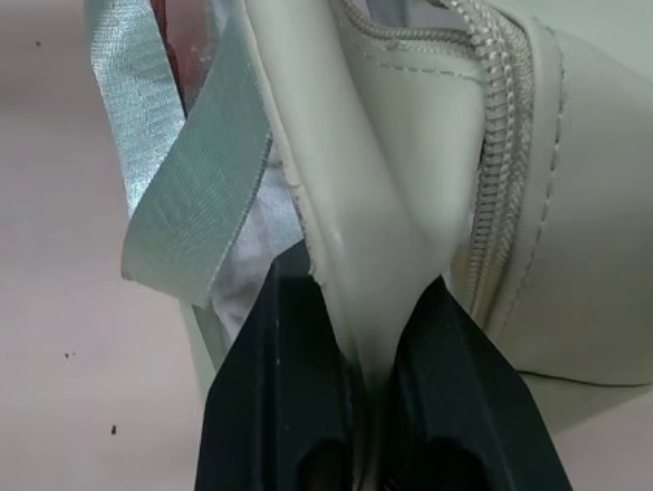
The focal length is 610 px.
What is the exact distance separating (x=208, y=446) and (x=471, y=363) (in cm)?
2.9

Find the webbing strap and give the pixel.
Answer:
[158,157]

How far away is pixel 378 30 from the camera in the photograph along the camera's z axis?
0.286 feet

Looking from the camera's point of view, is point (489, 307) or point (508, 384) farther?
point (489, 307)

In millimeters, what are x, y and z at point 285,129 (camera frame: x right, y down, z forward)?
(-4, -12, 65)

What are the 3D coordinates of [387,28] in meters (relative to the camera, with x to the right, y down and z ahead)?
(0.009, -0.031, 0.087)

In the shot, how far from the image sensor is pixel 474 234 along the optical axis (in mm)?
83

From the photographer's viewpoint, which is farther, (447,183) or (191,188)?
(191,188)

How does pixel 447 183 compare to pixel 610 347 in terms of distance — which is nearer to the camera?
pixel 447 183

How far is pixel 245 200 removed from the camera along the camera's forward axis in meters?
0.10

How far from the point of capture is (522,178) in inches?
3.21

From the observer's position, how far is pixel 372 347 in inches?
2.63

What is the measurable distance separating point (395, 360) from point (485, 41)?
0.04m

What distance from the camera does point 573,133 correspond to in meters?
0.08

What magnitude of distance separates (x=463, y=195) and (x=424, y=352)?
0.02 metres

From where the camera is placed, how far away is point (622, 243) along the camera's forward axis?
90mm

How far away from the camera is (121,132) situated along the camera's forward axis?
172 mm
